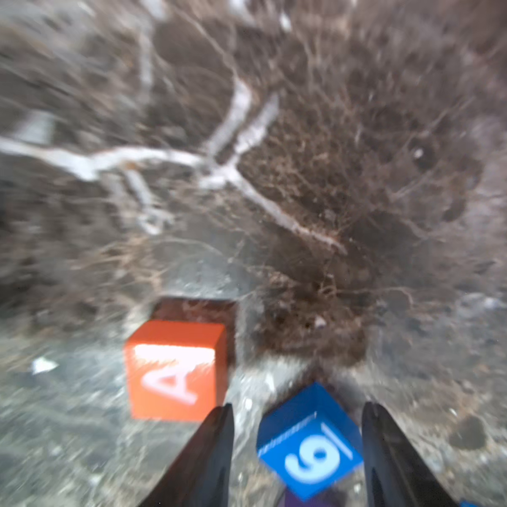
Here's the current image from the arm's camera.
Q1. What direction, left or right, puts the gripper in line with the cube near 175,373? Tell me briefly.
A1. Compared with the jaws, the cube near 175,373 is off to the left.

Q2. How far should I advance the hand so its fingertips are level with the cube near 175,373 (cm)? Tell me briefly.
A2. The approach depth from the fingertips to the cube near 175,373 is about 0.6 cm.

